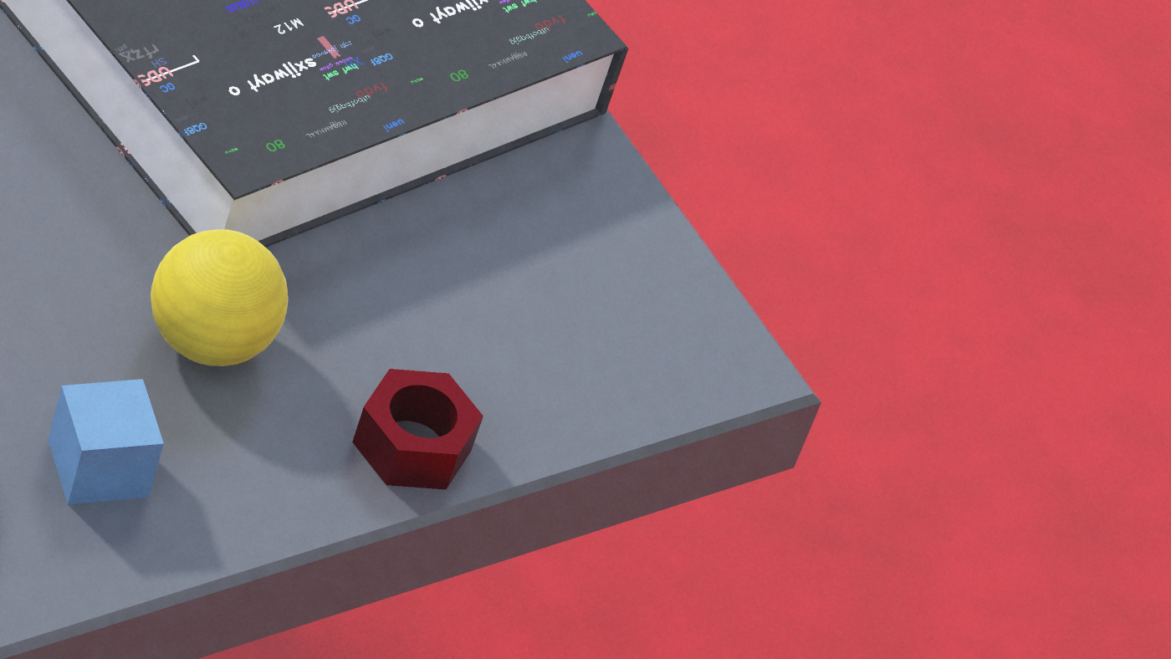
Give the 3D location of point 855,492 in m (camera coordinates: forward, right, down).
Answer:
(2.172, 0.116, 0.070)

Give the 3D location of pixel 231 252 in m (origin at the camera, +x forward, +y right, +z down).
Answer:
(1.209, -0.085, -0.018)

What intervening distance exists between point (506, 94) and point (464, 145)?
2.0cm

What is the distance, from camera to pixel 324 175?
4.118 feet

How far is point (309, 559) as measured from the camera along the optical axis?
1.197 meters

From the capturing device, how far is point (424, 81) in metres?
1.274

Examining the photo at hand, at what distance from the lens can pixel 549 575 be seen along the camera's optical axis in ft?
6.888

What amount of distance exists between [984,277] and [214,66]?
1.055 metres

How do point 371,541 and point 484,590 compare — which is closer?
point 371,541

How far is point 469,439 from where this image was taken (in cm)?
121.6

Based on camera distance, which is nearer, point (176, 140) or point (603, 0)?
point (176, 140)

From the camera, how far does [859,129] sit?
7.620 ft

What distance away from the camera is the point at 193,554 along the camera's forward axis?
1.188m

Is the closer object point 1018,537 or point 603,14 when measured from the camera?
point 1018,537

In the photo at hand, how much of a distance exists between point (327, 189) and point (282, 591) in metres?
0.115

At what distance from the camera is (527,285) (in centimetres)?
127.1

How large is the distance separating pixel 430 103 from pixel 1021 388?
3.278 ft
